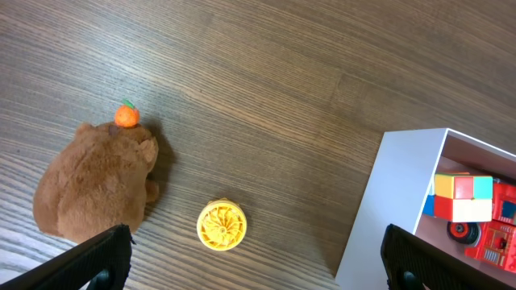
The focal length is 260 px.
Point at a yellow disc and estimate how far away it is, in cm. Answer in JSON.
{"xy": [221, 221], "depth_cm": 26.8}
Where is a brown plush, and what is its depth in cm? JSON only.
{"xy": [95, 189], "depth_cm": 19.8}
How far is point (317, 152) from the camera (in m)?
0.309
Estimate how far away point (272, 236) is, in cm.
30.2
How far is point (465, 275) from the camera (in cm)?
6.0
